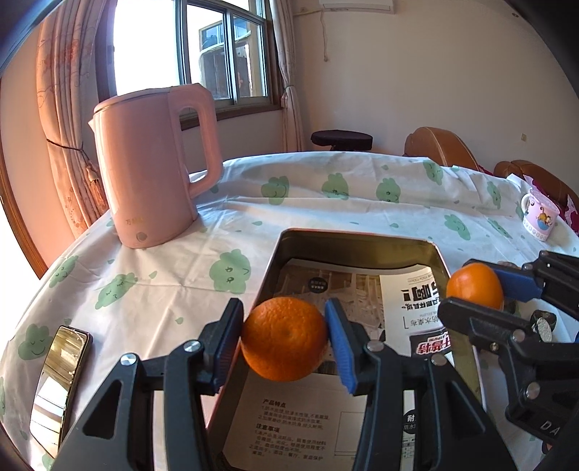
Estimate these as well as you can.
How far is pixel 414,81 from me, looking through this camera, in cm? 147.9
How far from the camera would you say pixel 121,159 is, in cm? 20.3
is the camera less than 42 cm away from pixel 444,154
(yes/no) No.
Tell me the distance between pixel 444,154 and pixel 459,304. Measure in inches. 53.3
